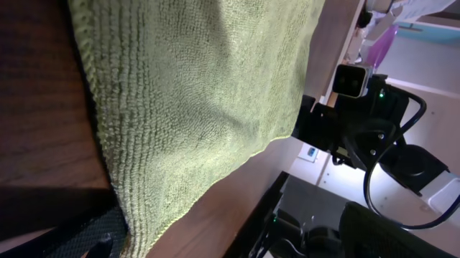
Under 30 mm from my fingertips to the cloth at pixel (194, 93)? (Y/N) -> N
